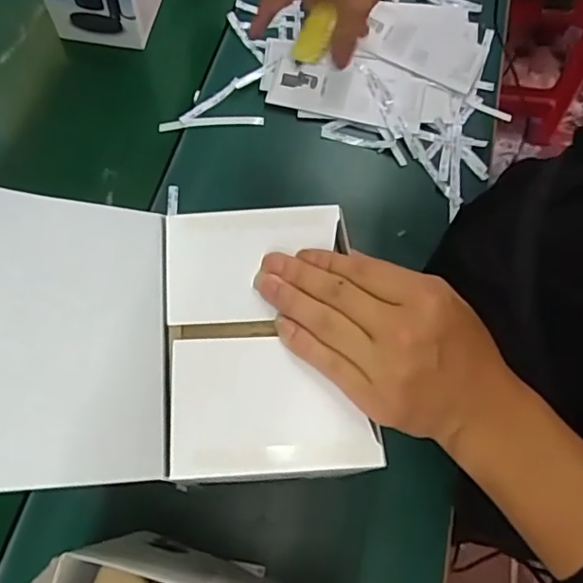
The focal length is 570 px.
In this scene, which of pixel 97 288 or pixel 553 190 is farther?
pixel 553 190

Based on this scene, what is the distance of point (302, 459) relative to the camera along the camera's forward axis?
1.057ft

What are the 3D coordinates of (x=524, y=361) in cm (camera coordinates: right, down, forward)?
(14.0, 3.6, 37.1)

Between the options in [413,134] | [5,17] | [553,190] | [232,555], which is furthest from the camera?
[5,17]

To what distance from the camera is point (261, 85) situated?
66.2 centimetres

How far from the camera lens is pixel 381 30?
2.211ft

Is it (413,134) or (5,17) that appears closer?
(413,134)

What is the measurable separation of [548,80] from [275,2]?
1365 millimetres

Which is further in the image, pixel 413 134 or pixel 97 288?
pixel 413 134

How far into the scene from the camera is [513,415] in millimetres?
323

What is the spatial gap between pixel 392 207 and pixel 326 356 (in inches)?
14.63

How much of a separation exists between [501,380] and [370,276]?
0.087 m

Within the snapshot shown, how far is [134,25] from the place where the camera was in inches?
24.99

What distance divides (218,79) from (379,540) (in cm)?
50.9

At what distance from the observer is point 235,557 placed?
0.522 m

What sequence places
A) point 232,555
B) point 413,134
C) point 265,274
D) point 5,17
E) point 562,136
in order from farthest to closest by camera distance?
point 562,136, point 5,17, point 413,134, point 232,555, point 265,274

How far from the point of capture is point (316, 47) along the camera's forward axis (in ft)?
1.437

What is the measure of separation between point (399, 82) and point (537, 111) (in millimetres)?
922

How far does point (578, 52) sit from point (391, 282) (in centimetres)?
122.8

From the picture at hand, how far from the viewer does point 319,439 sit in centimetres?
32.6

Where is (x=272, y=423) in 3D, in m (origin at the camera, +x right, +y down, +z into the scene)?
(-0.011, 0.065, 0.328)

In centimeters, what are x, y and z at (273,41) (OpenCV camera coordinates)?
(-2.1, -31.1, 66.0)

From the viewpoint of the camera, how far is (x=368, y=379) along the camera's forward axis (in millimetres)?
312
